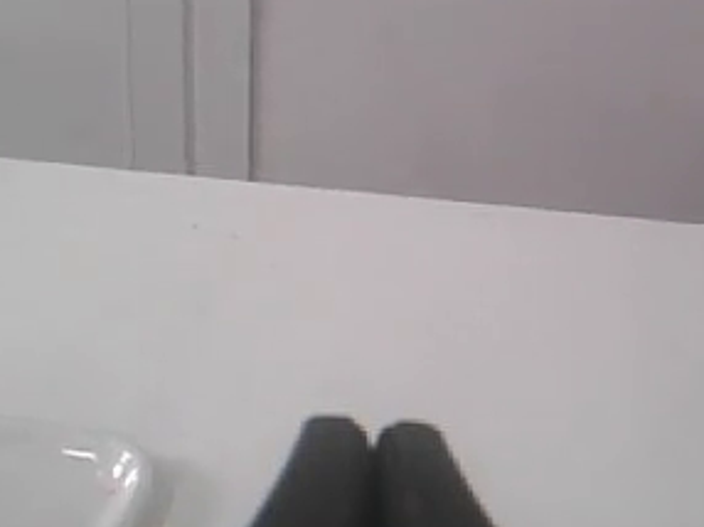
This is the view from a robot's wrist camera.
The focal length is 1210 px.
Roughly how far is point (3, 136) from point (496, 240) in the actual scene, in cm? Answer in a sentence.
The straight-line distance between point (3, 136) and point (496, 240) is 52.7 centimetres.
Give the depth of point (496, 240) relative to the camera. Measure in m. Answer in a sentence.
Along the camera's viewing axis, point (496, 240) is 0.691 metres out.
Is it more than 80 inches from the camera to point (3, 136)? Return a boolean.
false
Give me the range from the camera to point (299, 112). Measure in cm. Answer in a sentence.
From the viewpoint of this photo, point (299, 112) is 98.9 centimetres away.
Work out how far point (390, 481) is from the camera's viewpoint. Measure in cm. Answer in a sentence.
The z-distance from the camera to point (390, 481) is 10.3 centimetres.
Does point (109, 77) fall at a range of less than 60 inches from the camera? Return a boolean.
true
